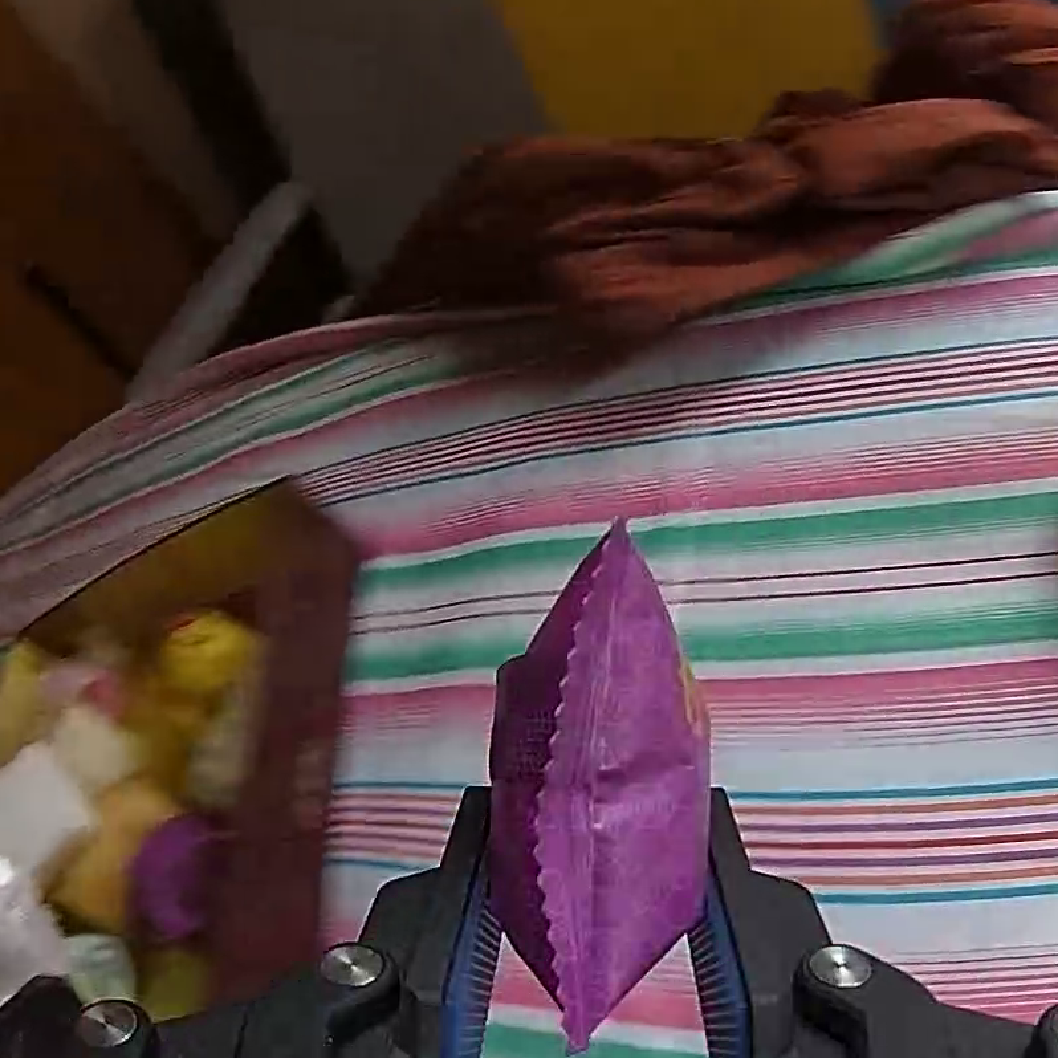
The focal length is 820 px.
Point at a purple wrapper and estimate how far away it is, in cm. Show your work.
Pixel: (598, 717)
Opposite edges: (492, 782), (708, 787)
Size in the image = √((708 − 492)² + (787 − 782)²) = 216 px
Actual size ≈ 2.5 cm
Distance from the camera = focal length × actual size / size in the image = 820 × 2.5 / 216 = 9.5 cm
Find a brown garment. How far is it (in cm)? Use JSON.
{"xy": [1004, 94], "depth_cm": 42.5}
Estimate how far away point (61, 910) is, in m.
0.287
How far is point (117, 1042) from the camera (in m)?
0.061
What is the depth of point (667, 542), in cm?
30.4
